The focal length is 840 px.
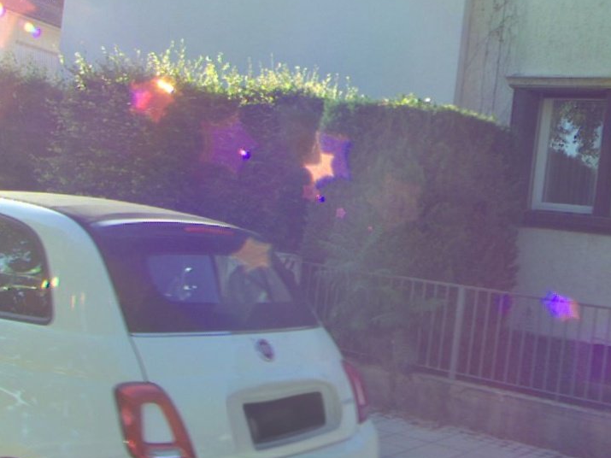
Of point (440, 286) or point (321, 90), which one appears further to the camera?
point (321, 90)

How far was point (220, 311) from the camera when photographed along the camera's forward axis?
3347 millimetres

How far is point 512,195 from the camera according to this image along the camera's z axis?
7.99 metres

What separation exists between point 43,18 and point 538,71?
2341 cm

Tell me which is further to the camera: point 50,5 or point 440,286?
point 50,5

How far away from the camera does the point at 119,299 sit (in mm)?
3049

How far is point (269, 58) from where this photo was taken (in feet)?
39.0

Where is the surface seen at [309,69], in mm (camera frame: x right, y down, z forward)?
(86, -2055, 11435)

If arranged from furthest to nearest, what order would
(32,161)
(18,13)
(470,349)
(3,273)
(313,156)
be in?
(18,13), (32,161), (313,156), (470,349), (3,273)

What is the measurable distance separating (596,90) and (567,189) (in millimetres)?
1388

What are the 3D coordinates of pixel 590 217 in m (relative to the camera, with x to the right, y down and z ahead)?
(2.92, -0.11, 8.37)

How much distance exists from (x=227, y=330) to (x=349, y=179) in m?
4.48

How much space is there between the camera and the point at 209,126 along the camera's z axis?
9.93 meters

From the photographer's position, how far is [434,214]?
7.15m

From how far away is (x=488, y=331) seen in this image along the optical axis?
22.9 feet

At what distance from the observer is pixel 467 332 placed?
7.50 meters

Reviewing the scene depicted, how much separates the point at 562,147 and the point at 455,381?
149 inches

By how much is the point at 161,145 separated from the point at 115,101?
75 cm

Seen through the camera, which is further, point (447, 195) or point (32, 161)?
point (32, 161)

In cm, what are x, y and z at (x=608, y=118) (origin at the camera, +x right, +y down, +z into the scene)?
(304, -107, 819)

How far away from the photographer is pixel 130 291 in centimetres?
304

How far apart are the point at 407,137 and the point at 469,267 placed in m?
1.30

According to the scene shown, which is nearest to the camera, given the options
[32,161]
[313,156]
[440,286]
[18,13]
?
[440,286]
